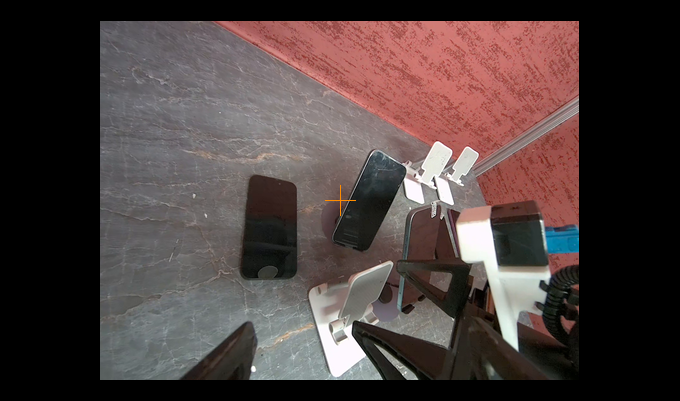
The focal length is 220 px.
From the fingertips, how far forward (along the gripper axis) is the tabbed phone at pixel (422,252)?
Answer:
18.5 centimeters
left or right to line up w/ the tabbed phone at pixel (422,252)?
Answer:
right
